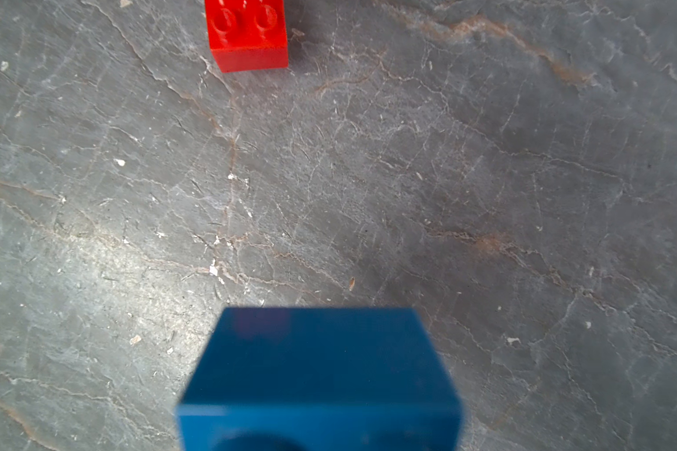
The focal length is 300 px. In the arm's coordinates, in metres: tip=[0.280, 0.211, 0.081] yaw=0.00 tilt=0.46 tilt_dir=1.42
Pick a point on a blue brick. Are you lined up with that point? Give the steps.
Blue brick: pixel (280, 420)
Where the gripper would land: (305, 332)
Gap right in the image ≈ -0.009 m
Gap up in the image ≈ 0.020 m, ignoring height (the point only appears below the landing spot because of the viewpoint)
Image right, in the arm's axes = (cos(yaw), sin(yaw)) = (cos(0.00), sin(0.00)) = (1.000, 0.000)
Image up, in the arm's axes = (-sin(yaw), cos(yaw)) = (0.000, 1.000)
Move = gap right × image right + gap up × image up = -0.009 × (1.000, 0.000) + 0.020 × (0.000, 1.000) = (-0.009, 0.020) m
Target = tip + move = (0.280, 0.211) + (-0.009, 0.020) = (0.271, 0.231) m
Length of the move = √((-0.009)² + 0.020²) = 0.022 m
Lined up (within 0.02 m)? 0.022 ≥ 0.02, so no
